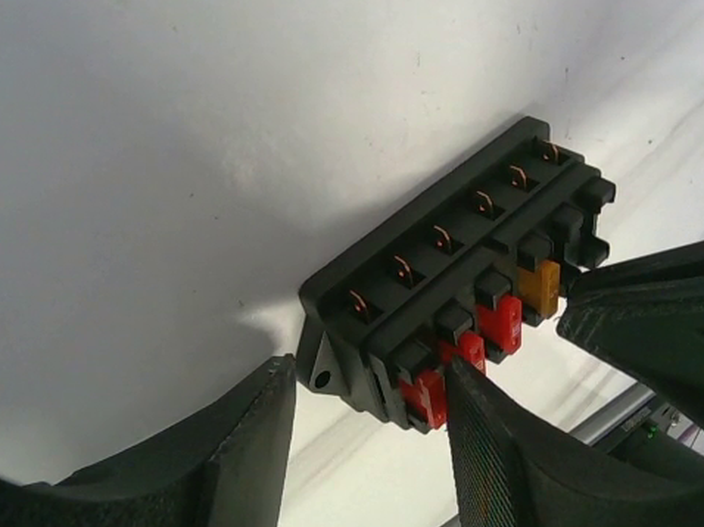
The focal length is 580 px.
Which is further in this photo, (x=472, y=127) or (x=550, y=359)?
(x=550, y=359)

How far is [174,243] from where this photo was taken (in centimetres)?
11.7

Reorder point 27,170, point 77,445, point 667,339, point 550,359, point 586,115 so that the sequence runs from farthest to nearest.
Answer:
point 550,359, point 586,115, point 667,339, point 77,445, point 27,170

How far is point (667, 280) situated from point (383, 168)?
0.272ft

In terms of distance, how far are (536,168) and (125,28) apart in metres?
0.112

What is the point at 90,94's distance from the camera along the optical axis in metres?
0.096

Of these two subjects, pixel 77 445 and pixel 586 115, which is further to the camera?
pixel 586 115

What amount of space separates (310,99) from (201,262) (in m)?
0.041

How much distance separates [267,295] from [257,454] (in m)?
0.042

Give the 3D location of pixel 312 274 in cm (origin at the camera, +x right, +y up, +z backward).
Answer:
(-1.0, -0.3, -14.6)

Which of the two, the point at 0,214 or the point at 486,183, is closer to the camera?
the point at 0,214

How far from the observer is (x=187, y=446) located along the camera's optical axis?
0.286 ft

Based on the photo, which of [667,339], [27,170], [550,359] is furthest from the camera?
[550,359]

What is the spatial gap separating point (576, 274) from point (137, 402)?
0.125 m

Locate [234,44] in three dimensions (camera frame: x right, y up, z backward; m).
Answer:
(-0.021, 0.040, -0.108)

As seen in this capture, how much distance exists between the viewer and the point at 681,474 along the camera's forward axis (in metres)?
0.408

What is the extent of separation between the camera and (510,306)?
0.469 feet

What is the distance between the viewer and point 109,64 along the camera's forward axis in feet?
0.313

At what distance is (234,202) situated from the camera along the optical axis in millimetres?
122

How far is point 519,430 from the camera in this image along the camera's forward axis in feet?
0.299

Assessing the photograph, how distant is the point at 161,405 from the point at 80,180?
5.7 centimetres

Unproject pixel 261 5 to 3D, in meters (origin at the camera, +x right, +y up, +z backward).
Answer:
(-0.016, 0.047, -0.108)

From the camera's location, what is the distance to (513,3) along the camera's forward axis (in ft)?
0.497
